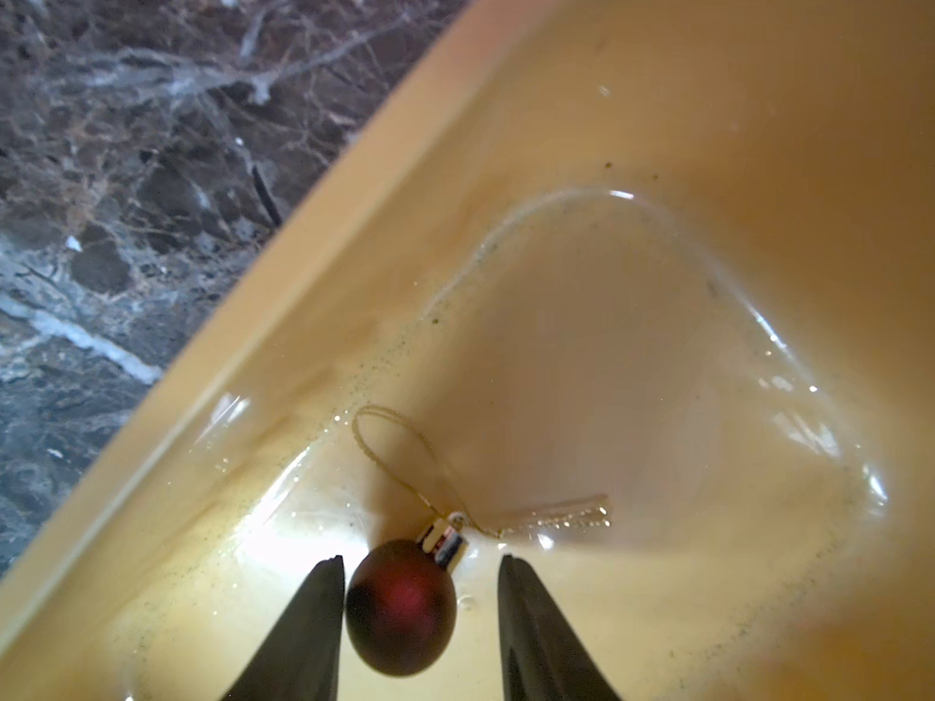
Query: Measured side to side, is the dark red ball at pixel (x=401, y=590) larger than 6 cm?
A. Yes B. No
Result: B. No
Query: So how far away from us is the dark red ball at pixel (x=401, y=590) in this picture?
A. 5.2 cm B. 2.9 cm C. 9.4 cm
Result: C. 9.4 cm
